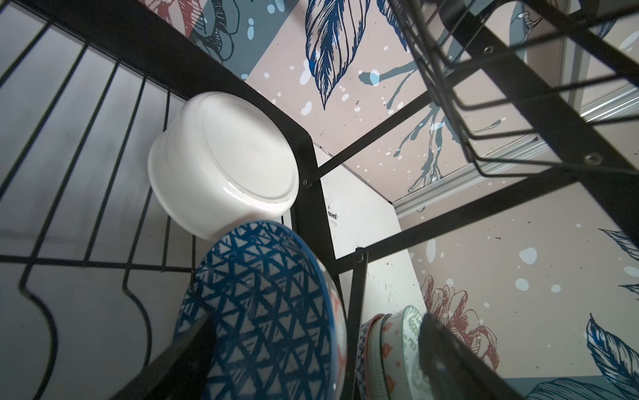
**To set a sponge in the opposite half of the image from the part of the dish rack near <138, 45>, should the robot put it in the left or right half?**
right

**If the dish rack near <138, 45> were knocked straight sideways toward the farther of the photo's left and right edges, which edge would it head for, left or right?**
right

